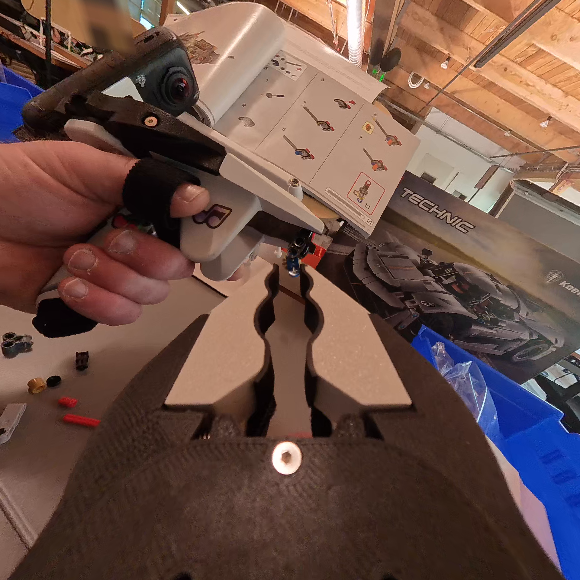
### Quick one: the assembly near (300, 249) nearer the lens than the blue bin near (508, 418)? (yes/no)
yes

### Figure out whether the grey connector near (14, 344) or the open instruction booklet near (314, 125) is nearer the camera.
the grey connector

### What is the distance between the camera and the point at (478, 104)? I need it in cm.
483.9 centimeters

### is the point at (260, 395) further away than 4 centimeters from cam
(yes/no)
yes

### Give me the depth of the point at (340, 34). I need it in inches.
189.6 inches

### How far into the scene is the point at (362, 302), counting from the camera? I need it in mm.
476 millimeters

